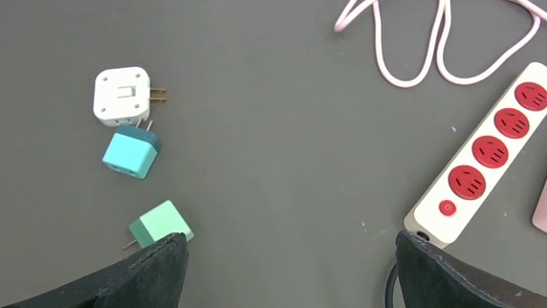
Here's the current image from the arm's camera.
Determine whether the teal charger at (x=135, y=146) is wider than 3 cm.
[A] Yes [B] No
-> A
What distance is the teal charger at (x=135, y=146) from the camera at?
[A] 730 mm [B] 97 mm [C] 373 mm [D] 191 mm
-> C
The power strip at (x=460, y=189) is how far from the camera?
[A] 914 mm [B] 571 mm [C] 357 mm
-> C
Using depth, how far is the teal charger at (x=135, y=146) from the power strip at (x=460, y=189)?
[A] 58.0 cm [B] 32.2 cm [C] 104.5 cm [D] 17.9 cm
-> B
